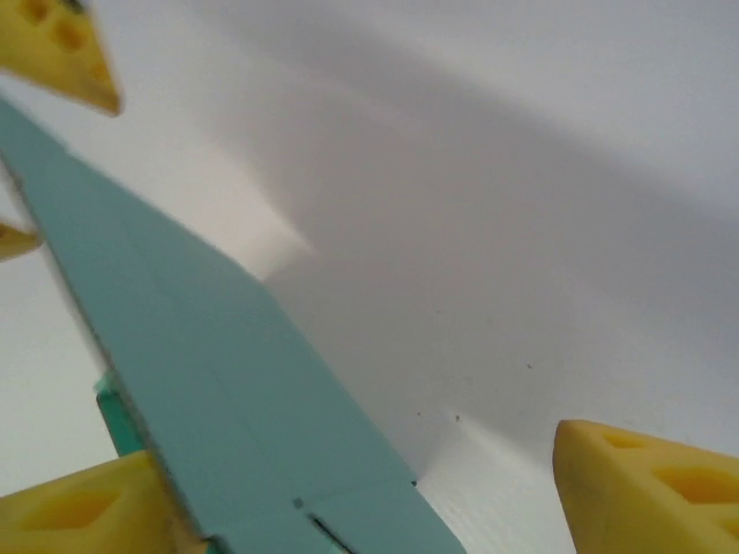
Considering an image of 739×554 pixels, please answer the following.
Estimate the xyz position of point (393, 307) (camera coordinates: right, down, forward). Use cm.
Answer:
(1.2, 1.7, 25.3)

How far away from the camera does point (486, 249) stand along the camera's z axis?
0.246 m

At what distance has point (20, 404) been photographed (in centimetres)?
31.3

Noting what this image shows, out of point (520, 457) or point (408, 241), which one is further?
point (408, 241)

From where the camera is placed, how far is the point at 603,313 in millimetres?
218

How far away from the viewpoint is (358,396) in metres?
0.243

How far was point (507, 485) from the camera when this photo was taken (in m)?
0.209

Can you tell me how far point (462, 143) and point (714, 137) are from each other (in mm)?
127

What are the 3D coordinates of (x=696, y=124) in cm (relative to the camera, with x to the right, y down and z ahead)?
(16.8, -7.9, 23.1)

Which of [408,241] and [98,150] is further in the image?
[98,150]

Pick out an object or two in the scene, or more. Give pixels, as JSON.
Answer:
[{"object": "teal panel", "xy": [196, 342]}]

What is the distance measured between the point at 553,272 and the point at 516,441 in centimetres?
8.6

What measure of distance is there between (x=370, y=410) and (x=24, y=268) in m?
0.312

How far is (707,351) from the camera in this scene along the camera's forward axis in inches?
7.86

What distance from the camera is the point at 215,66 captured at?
36.4cm

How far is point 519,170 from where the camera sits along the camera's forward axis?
25.4cm

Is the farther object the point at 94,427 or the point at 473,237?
the point at 94,427

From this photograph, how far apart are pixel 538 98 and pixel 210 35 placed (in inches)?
10.99
